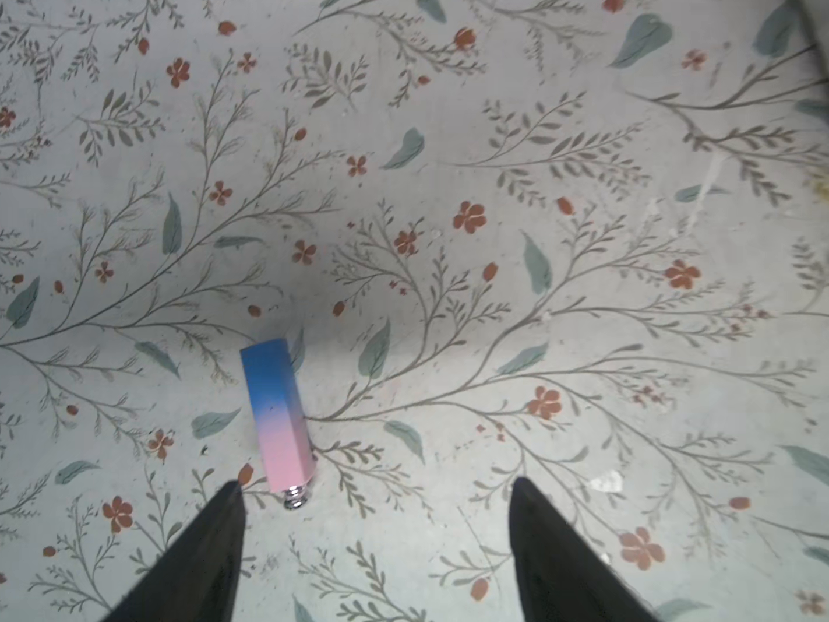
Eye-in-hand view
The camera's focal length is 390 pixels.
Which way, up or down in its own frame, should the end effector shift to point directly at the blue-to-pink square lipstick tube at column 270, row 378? Down.
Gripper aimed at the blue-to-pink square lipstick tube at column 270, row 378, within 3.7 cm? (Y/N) N.
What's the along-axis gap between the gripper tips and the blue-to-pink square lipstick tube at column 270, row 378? Approximately 9.2 cm.
